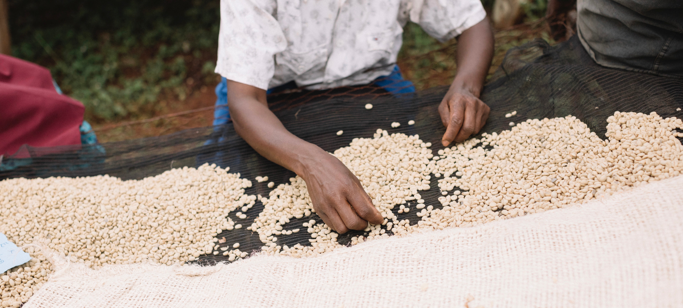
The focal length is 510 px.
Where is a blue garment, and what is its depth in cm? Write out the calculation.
Location: (381, 81)
Edge pixels: (216, 103), (410, 81)
Span in the image = √((410 - 216)² + (103 - 81)²) = 195 px
True span ≈ 40.0 cm
Distance from the camera = focal length × true span / span in the image = 510 × 40.0 / 195 = 104.6 cm
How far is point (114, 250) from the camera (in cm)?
78.2
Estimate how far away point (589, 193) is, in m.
0.68
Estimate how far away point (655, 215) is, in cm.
60.7
